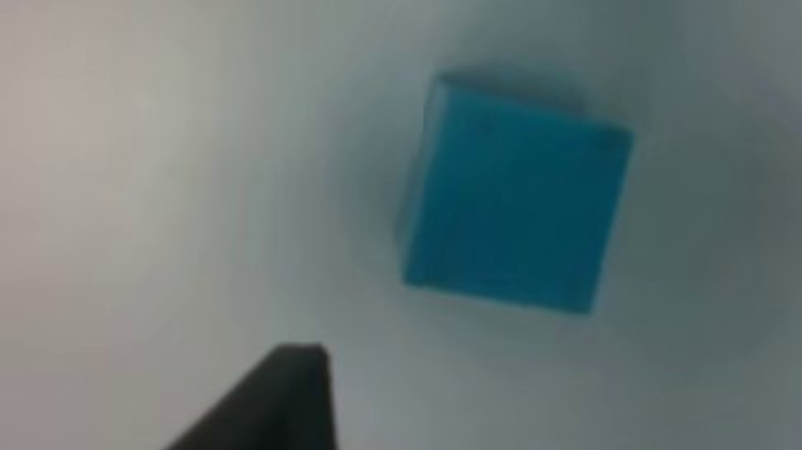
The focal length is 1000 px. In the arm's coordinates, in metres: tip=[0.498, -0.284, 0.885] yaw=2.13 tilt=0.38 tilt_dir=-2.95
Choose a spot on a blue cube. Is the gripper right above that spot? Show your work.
Blue cube: pixel (516, 194)
Going straight down, the gripper lands at: (475, 271)
Gap right in the image ≈ 0.007 m
Gap up in the image ≈ 0.015 m
Image right, in the arm's axes = (cos(yaw), sin(yaw)) = (cos(2.13), sin(2.13)) = (-0.531, 0.848)
Image up, in the arm's axes = (-sin(yaw), cos(yaw)) = (-0.848, -0.531)
Move = gap right × image right + gap up × image up = 0.007 × (-0.531, 0.848) + 0.015 × (-0.848, -0.531) = (-0.016, -0.002) m
Target = tip + move = (0.498, -0.284) + (-0.016, -0.002) = (0.482, -0.286) m
Length of the move = √((-0.016)² + (-0.002)²) = 0.016 m
Lined up (within 0.02 m)? 0.016 < 0.02, so yes
